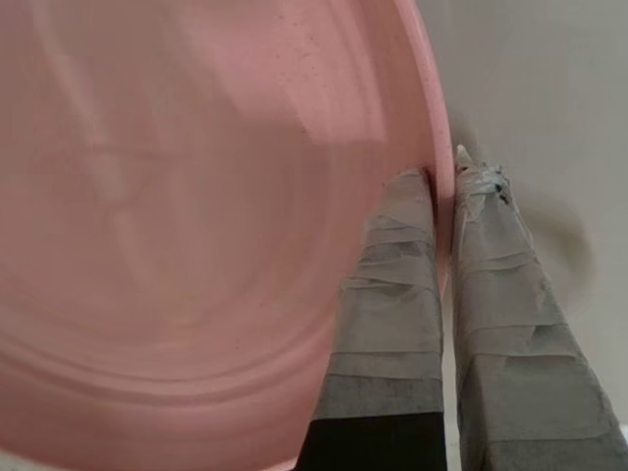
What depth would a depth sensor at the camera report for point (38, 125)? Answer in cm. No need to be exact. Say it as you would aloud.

twenty-one centimetres

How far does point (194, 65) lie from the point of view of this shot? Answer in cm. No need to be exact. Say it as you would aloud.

eighteen centimetres

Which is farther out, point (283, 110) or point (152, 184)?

point (152, 184)

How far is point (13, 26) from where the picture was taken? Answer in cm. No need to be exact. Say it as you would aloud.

nineteen centimetres

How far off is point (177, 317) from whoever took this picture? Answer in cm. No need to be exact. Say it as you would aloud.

twenty-one centimetres

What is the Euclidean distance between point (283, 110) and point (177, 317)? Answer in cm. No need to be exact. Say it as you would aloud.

eight centimetres

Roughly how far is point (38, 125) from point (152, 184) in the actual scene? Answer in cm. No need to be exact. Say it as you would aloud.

four centimetres

